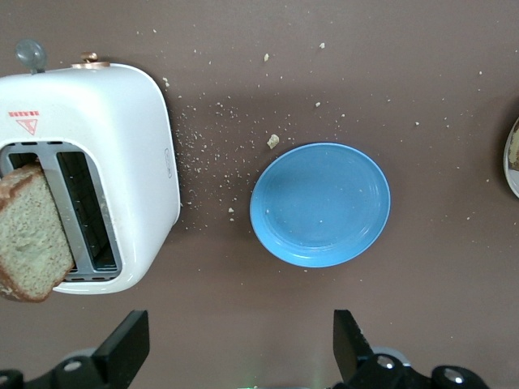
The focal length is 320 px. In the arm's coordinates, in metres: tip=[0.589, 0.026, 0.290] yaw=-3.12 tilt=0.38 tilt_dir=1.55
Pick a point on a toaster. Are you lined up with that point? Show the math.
Toaster: pixel (91, 119)
Spot straight below the gripper: (256, 146)
Offset right in the image ≈ -0.128 m
Offset up in the image ≈ 0.076 m
Image right, in the arm's axes = (cos(yaw), sin(yaw)) = (cos(-3.12), sin(-3.12)) = (-1.000, -0.022)
Image up, in the arm's axes = (-sin(yaw), cos(yaw)) = (0.022, -1.000)
Move = offset right · image right + offset up · image up = -0.128 · (-1.000, -0.022) + 0.076 · (0.022, -1.000) = (0.130, -0.073) m
Target = tip + move = (0.589, 0.026) + (0.130, -0.073) = (0.719, -0.047) m
Length of the move = √(0.130² + (-0.073)²) = 0.149 m
Lined up (within 0.02 m)? 0.149 ≥ 0.02, so no
